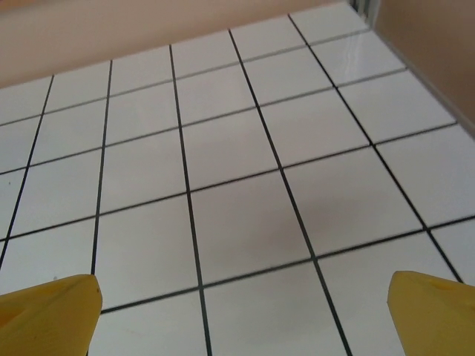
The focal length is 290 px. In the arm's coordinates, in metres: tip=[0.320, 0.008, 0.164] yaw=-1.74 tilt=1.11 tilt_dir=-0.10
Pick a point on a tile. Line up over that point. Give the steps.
Tile: pixel (274, 313)
Going straight down, the gripper lands at: (275, 351)
Offset right in the image ~ 0.002 m
Offset up in the image ~ 0.027 m
Image right, in the arm's axes = (cos(yaw), sin(yaw)) = (cos(-1.74), sin(-1.74)) = (-0.168, -0.986)
Image up, in the arm's axes = (-sin(yaw), cos(yaw)) = (0.986, -0.168)
Move = offset right * image right + offset up * image up = 0.002 * (-0.168, -0.986) + 0.027 * (0.986, -0.168) = (0.026, -0.007) m
Target = tip + move = (0.320, 0.008) + (0.026, -0.007) = (0.346, 0.001) m
Length of the move = sqrt(0.026**2 + (-0.007)**2) = 0.027 m
Lined up to begin with (within 0.02 m)? 0.027 >= 0.02, so no
